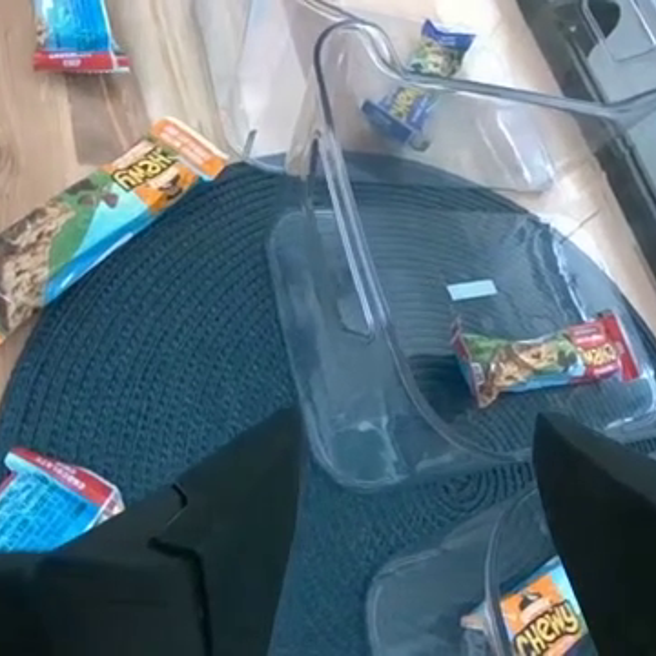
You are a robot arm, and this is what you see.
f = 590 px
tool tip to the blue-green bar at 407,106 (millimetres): 223
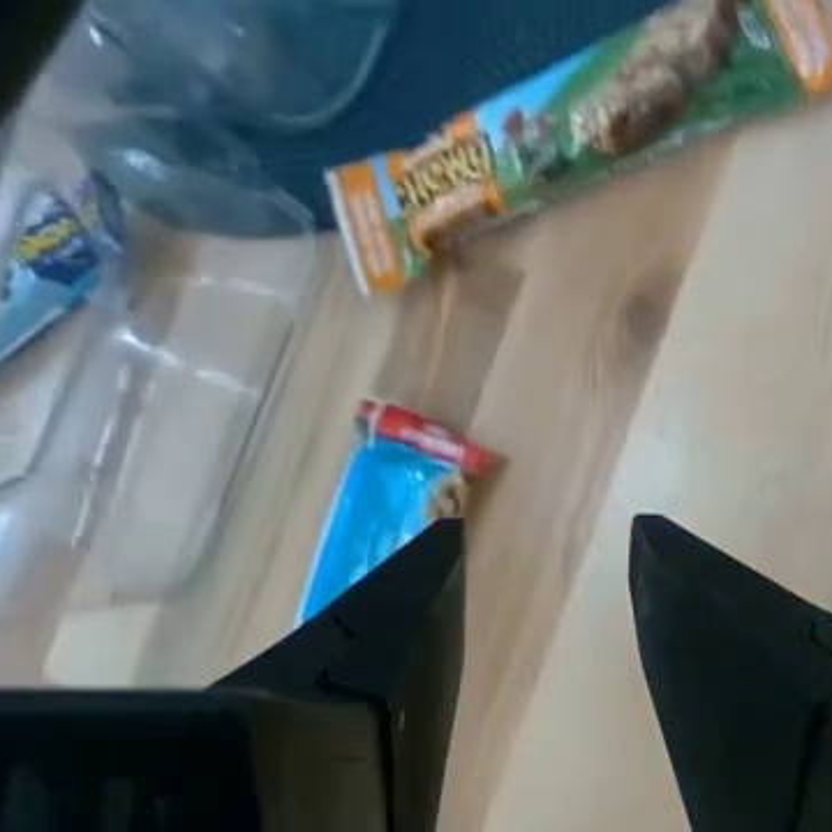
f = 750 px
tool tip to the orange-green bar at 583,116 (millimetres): 128
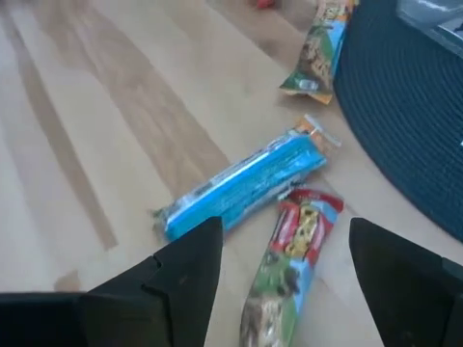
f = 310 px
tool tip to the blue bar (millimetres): 90
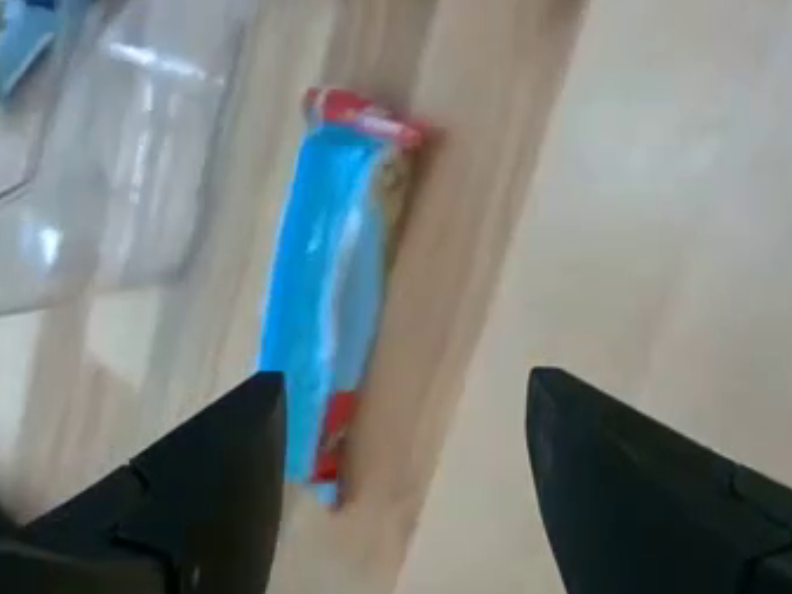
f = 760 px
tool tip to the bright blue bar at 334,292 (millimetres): 110
